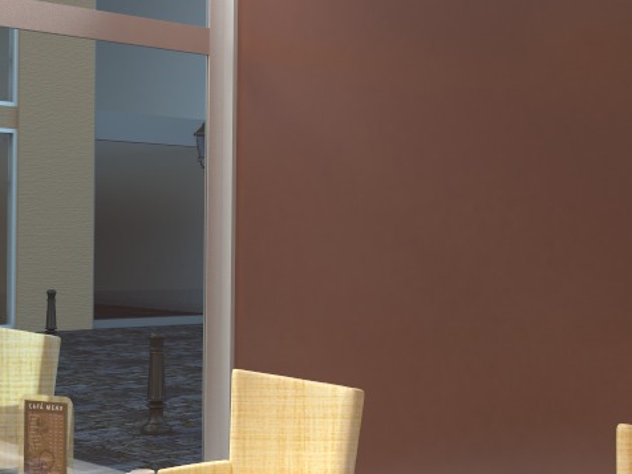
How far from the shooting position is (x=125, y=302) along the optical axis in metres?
5.94

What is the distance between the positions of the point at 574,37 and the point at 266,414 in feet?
6.26

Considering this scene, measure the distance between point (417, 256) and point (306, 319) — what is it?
2.69 feet

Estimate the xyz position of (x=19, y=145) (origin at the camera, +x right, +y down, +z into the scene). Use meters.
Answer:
(-1.41, -0.43, 5.53)

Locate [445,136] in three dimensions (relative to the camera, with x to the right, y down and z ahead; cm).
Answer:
(57, -44, 522)

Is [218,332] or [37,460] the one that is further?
[218,332]

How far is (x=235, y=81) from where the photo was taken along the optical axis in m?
6.31

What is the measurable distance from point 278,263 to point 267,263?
0.27 ft

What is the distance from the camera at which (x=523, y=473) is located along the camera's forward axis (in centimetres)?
487

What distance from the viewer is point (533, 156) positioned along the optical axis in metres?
4.85

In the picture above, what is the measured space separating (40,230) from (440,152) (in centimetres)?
194

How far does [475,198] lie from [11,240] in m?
2.17

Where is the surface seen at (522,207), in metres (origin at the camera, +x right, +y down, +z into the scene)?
(0.85, -0.12, 4.89)

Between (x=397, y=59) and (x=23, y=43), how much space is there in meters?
1.77

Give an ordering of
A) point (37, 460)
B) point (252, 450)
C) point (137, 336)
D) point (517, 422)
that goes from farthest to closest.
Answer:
point (137, 336)
point (517, 422)
point (252, 450)
point (37, 460)

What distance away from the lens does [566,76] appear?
4718mm

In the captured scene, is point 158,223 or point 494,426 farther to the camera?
point 158,223

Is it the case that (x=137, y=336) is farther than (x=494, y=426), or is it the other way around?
(x=137, y=336)

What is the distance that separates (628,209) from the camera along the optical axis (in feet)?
14.7

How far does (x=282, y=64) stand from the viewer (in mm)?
6050

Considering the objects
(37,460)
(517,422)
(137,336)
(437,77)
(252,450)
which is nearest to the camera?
(37,460)

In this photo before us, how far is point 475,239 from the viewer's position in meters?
5.08

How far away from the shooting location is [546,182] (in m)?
4.79
